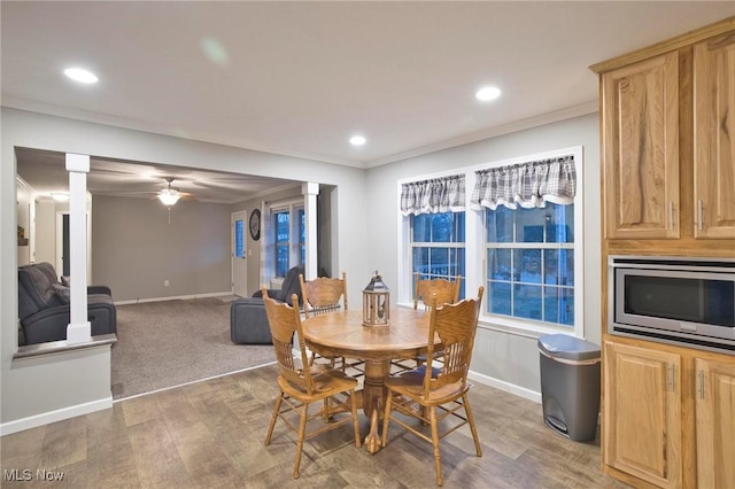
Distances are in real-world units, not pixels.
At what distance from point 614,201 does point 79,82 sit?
339 cm

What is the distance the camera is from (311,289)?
340cm

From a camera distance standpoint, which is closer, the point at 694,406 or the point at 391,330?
the point at 694,406

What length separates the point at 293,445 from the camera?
244 cm

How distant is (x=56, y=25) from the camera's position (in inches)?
69.1

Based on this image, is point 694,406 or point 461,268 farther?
point 461,268

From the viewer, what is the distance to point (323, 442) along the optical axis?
8.11ft

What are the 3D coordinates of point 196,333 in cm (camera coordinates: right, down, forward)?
(-256, 134, 547)

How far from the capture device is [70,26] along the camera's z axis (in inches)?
69.5

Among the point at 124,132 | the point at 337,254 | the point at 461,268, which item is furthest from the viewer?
the point at 337,254

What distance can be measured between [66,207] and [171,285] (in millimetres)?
2603

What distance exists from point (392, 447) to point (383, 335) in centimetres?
75

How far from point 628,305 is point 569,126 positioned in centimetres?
160

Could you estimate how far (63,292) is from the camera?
417 cm

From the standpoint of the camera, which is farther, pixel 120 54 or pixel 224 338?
pixel 224 338

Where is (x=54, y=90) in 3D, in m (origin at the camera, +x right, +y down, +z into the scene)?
(-2.14, -1.06, 2.49)

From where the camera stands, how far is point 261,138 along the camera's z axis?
3688 millimetres

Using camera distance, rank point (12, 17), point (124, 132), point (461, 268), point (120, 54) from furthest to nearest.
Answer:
1. point (461, 268)
2. point (124, 132)
3. point (120, 54)
4. point (12, 17)

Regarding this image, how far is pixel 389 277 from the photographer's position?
459 cm

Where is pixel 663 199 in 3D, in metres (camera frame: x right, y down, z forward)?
(1.54, -0.24, 1.90)

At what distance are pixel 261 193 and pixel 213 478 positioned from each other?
6.18m

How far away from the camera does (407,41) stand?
1916 mm

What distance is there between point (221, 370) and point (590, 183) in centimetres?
393
